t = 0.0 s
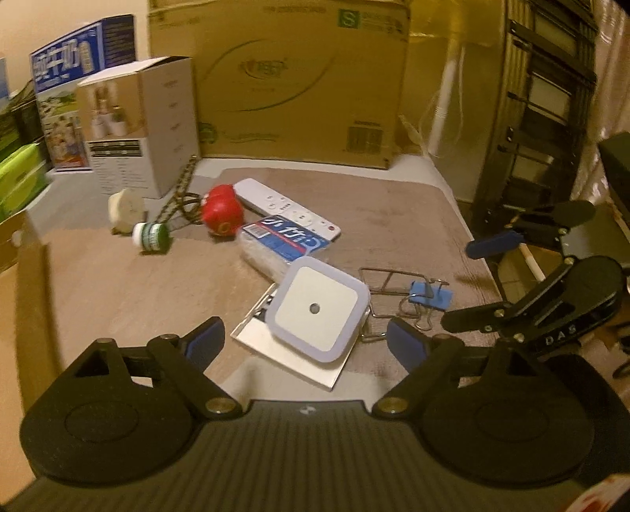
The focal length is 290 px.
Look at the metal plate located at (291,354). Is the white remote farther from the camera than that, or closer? farther
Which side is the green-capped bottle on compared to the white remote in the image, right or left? left
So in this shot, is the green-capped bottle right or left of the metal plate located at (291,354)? left
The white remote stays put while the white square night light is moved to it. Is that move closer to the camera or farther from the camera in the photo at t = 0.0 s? farther
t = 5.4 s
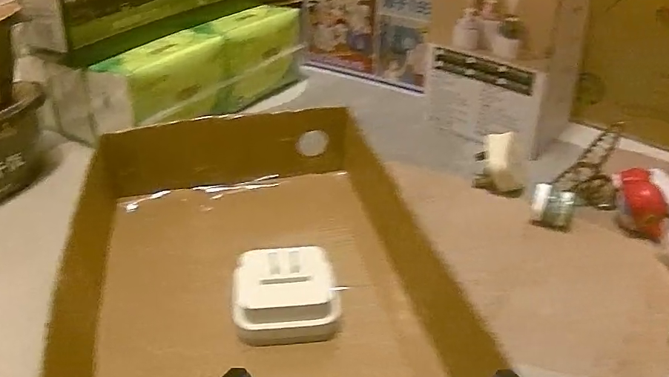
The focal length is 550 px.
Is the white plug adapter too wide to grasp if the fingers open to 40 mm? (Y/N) Y
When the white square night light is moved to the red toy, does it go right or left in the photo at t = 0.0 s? left
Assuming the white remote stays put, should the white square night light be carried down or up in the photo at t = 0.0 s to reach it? up
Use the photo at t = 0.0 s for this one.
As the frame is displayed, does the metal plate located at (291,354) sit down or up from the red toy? down
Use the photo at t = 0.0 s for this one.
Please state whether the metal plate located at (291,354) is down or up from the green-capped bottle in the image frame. down
